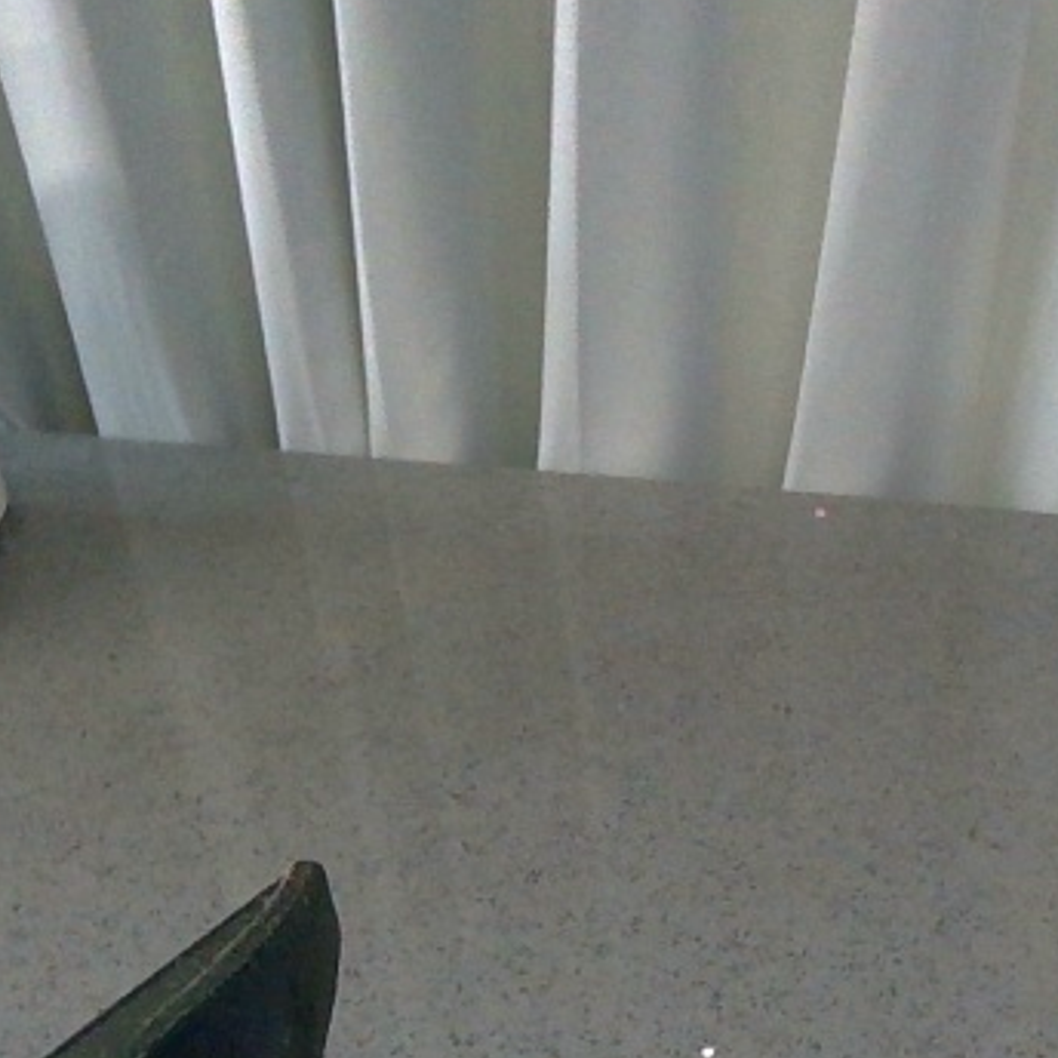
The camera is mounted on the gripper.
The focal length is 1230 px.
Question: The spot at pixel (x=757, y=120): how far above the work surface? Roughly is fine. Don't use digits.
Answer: twenty-one centimetres

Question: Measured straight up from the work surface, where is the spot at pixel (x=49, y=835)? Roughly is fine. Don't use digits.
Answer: zero centimetres

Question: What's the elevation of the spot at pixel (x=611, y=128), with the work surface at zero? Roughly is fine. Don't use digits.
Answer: twenty-one centimetres

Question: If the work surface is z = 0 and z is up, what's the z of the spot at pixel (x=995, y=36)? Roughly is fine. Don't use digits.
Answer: twenty-five centimetres

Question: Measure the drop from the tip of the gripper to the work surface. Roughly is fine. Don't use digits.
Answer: twenty-three centimetres

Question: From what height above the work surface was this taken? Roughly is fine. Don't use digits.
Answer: thirty-one centimetres

